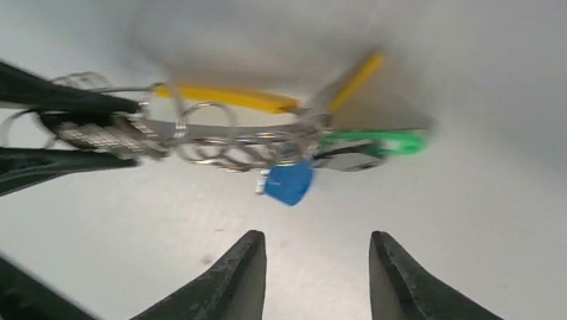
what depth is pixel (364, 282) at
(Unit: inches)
9.9in.
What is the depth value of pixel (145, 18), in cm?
27.7cm.
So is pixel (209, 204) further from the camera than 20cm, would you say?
Yes.
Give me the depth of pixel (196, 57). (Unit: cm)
27.0cm.
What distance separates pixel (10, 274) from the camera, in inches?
12.9in.
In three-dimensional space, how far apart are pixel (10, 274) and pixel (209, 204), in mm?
149mm.
